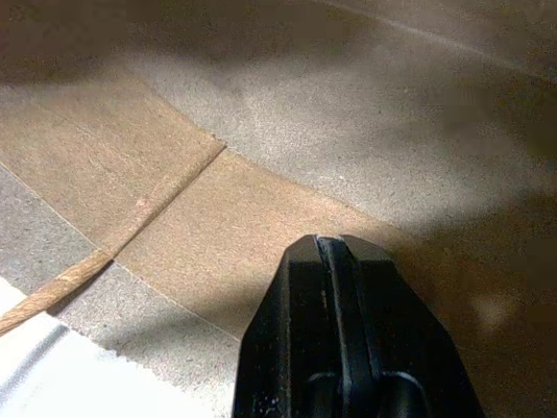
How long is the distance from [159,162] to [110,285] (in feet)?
0.126

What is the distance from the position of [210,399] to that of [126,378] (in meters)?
0.020

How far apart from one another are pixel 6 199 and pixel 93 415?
6.3 centimetres

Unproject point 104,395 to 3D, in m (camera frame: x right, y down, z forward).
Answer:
(-0.039, 0.042, 0.092)

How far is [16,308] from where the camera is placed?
0.098 m

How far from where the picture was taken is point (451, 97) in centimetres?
12.6

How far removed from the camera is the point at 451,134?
11.9cm

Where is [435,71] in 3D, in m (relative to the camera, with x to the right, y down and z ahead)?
(0.051, -0.045, 0.131)

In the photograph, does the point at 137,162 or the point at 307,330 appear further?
the point at 137,162

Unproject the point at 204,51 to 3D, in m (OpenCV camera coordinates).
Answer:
(-0.026, -0.055, 0.143)

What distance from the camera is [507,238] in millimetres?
103

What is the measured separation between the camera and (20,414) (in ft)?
0.310

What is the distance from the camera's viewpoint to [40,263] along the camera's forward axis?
0.337 ft

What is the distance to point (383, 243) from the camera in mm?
106

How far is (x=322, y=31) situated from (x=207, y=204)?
0.258 ft

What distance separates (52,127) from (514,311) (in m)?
0.137

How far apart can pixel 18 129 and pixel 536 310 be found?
0.151 m

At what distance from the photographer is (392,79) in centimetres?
13.2

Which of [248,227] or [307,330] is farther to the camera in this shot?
[248,227]

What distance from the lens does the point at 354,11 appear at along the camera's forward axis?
148 millimetres

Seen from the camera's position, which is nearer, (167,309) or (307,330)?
(307,330)
